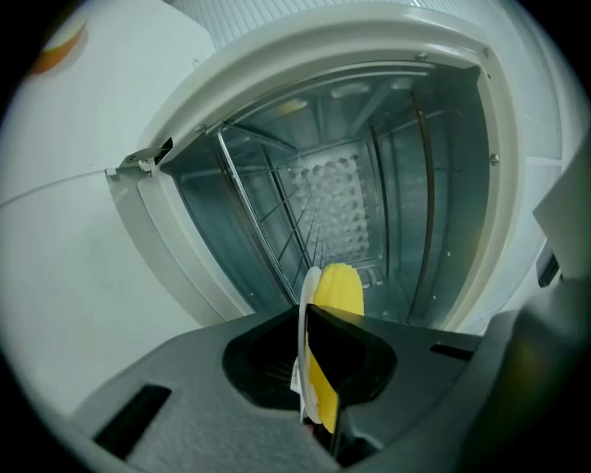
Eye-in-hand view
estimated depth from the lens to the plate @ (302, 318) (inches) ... 3.8
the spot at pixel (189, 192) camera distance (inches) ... 3.6
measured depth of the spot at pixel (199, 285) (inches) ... 4.3
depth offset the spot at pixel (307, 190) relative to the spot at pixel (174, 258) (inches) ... 8.0
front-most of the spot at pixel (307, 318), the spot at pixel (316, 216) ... spot at pixel (307, 318)
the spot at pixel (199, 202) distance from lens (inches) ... 3.9
